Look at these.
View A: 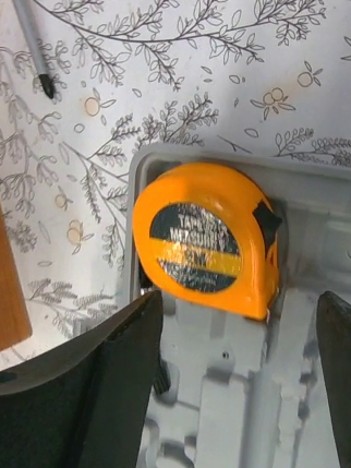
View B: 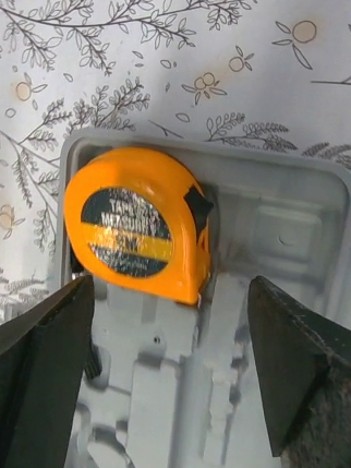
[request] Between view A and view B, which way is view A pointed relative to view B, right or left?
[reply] Left
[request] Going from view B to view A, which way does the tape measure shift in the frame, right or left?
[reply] Right
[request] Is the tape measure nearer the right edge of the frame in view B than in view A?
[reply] No
